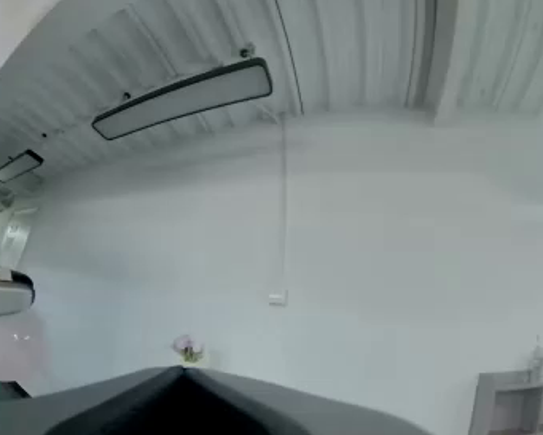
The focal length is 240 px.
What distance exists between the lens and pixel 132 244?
1545mm

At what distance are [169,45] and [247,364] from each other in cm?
187.9

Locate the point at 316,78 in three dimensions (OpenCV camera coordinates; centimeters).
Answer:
(32.9, -88.3, 153.7)

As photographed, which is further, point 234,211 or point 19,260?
point 19,260

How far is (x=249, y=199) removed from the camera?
1.546 meters

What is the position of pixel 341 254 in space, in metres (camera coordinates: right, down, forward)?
(0.367, 0.183, 1.294)

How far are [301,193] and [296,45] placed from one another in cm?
87.2

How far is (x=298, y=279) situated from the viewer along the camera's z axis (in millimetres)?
1262

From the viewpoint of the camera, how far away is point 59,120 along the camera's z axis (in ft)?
5.166

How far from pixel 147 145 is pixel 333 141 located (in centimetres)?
161.4

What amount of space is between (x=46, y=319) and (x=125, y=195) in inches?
53.70

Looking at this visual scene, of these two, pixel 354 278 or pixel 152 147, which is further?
pixel 152 147

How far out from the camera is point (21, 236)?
194.5 centimetres

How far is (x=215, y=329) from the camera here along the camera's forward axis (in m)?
1.184

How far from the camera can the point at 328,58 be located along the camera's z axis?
140.5cm

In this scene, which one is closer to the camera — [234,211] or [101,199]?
[234,211]

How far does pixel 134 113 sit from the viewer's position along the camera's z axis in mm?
1253

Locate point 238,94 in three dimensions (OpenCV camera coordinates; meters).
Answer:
(-0.143, -0.646, 1.216)

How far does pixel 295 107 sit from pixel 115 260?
1757 millimetres

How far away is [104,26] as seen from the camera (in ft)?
3.355

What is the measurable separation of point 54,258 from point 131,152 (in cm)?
135.1
